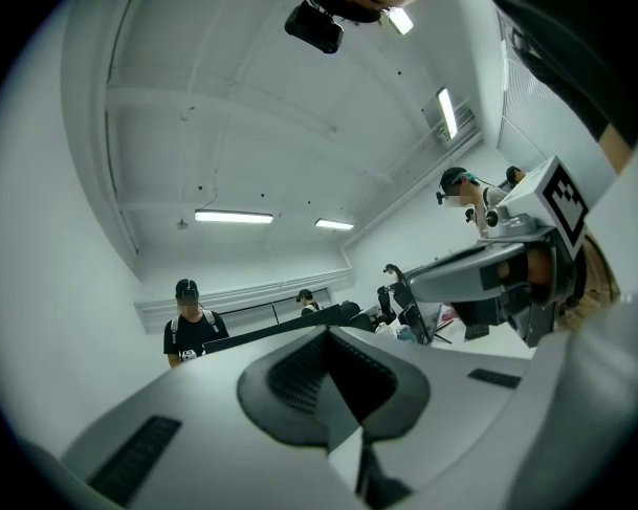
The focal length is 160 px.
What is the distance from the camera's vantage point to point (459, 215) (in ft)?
8.711

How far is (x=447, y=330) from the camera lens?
0.698 m

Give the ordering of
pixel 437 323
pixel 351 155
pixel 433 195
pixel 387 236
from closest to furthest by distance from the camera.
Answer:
1. pixel 437 323
2. pixel 351 155
3. pixel 433 195
4. pixel 387 236

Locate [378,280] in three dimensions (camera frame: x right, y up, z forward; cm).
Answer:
(161.8, -69.1, 410.6)

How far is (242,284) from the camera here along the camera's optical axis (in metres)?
3.004

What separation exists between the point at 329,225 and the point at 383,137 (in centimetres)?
224.9

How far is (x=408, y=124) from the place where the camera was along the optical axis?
2339 millimetres

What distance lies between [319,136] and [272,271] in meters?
2.826

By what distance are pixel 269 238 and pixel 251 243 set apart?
43.8 cm

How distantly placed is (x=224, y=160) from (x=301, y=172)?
128.2 cm

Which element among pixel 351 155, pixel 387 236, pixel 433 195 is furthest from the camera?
pixel 387 236

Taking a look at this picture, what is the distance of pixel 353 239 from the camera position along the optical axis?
14.986ft

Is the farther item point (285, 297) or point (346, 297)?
point (346, 297)

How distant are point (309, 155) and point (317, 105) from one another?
81.7cm

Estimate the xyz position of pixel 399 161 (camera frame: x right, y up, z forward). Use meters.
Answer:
(1.901, 2.188, 3.127)

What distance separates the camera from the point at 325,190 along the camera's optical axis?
3.220m

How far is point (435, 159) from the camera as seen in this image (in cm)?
277.9

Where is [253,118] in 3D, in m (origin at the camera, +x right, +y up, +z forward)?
(-0.805, 1.645, 1.454)

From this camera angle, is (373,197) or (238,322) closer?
(238,322)

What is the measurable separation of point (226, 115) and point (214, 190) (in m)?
1.128

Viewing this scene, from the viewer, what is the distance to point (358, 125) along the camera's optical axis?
214.7 centimetres

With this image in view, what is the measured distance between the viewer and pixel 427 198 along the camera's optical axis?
10.258ft
